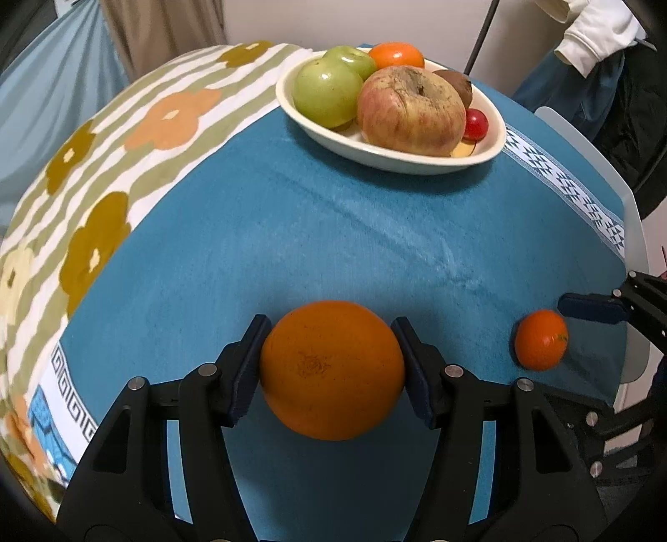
(1) Calculate the distance from the spot at column 351, row 105 to the spot at column 194, row 380.
(a) 17.9 cm
(b) 39.0 cm
Solution: (a) 17.9 cm
(2) Depth of the spot at column 484, row 62 from the viewer?
(a) 216.4 cm
(b) 52.0 cm
(c) 106.1 cm
(d) 25.5 cm
Solution: (b) 52.0 cm
(3) does the spot at column 194, row 380 sit closer to the lens than the spot at column 351, row 326 does
(a) Yes
(b) No
Solution: (a) Yes
(4) Seen from the camera, which is farther off, the spot at column 351, row 105 or the spot at column 452, row 362?
(a) the spot at column 351, row 105
(b) the spot at column 452, row 362
Solution: (a) the spot at column 351, row 105
(5) From this vantage point, how far off is the spot at column 319, row 430?
(a) 15.5 cm
(b) 3.4 cm
(c) 1.6 cm
(d) 7.3 cm
Solution: (d) 7.3 cm
(6) I'd like the distance from the camera to the spot at column 178, row 256.
(a) 14.4 cm
(b) 21.5 cm
(c) 9.7 cm
(d) 6.5 cm
Solution: (a) 14.4 cm
(7) What's the distance between the spot at column 178, row 256 and the spot at column 484, row 62?
(a) 91.4 cm
(b) 271.4 cm
(c) 53.0 cm
(d) 157.5 cm
Solution: (a) 91.4 cm
